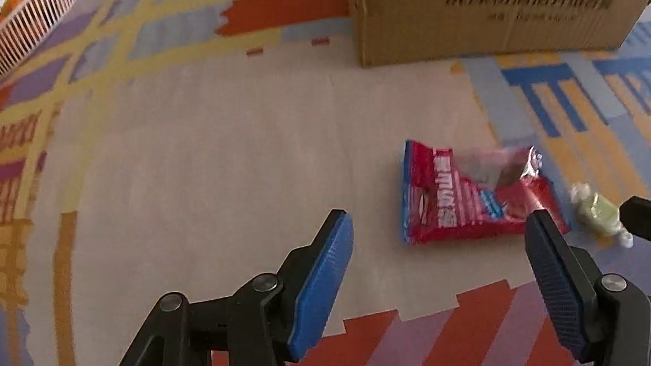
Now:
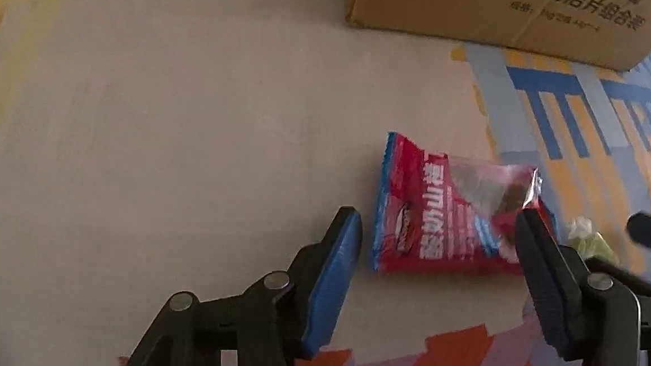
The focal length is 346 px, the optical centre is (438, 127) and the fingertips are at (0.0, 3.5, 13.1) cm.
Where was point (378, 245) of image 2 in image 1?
[406, 223]
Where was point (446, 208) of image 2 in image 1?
[455, 187]
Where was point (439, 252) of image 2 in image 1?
[454, 221]
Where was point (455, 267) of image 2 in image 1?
[471, 231]
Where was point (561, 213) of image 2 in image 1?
[562, 181]
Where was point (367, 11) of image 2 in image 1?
[373, 52]
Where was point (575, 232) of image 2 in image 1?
[576, 196]
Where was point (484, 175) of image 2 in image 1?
[487, 160]
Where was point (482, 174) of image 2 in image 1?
[485, 159]
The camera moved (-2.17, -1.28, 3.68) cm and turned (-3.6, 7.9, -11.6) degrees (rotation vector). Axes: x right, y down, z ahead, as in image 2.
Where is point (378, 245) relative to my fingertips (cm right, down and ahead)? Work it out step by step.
Same point in image 1: (406, 223)
Lens distortion: small
Corrected for the turn = (406, 223) rotated by (3.6, -7.9, 11.6) degrees = (341, 189)
Parallax in y = 189 - 245 = -56 px
Pixels from centre = 189 - 127 = 62 px
Depth = (focal length × move down - pixels from centre × move ahead) / parallax = (346 × (-1.28) - 62 × 3.68) / (-56) = (-442.88 - 228.16) / (-56) = -671.04 / (-56) = 12.0 cm
Right of the camera ≈ -2.2 cm
Down from the camera ≈ 4.3 cm
Offset = (right, down, depth) - fingertips = (-2.2, 4.3, 12.0) - (0.0, 3.5, 13.1) = (-2.2, 0.8, -1.1) cm
Between the fingers? maybe
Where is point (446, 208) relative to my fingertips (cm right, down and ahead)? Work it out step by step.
Same point in image 1: (455, 187)
Lens distortion: small
Corrected for the turn = (455, 187) rotated by (3.6, -7.9, 11.6) degrees = (397, 163)
Parallax in x = 397 - 446 = -49 px
Pixels from centre = 397 - 438 = -41 px
Depth = (focal length × move right - pixels from centre × move ahead) / parallax = (346 × (-2.17) - (-41) × 3.68) / (-49) = (-750.82 - (-150.88)) / (-49) = -599.94 / (-49) = 12.2 cm
Right of the camera = (x - centre x) × depth / focal length = (446 - 438) × 12.2 / 346 = 0.3 cm
Down from the camera = (y - centre y) × depth / focal length = (208 - 127) × 12.2 / 346 = 2.9 cm
Offset = (right, down, depth) - fingertips = (0.3, 2.9, 12.2) - (0.0, 3.5, 13.1) = (0.3, -0.6, -0.9) cm
Between the fingers? yes
